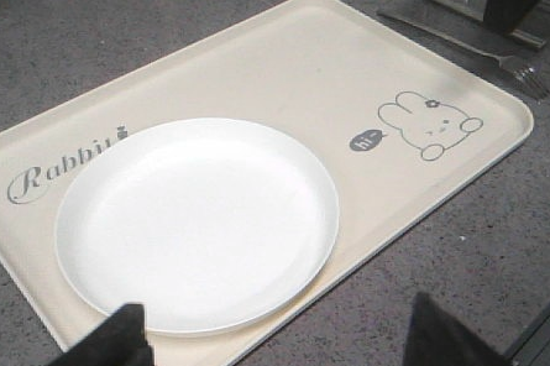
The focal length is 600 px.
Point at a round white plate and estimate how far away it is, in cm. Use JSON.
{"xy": [202, 220], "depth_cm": 41.1}
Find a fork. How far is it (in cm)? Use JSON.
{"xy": [512, 63], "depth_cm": 52.3}
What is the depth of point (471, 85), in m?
0.503
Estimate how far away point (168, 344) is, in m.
0.352
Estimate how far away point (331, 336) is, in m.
0.355
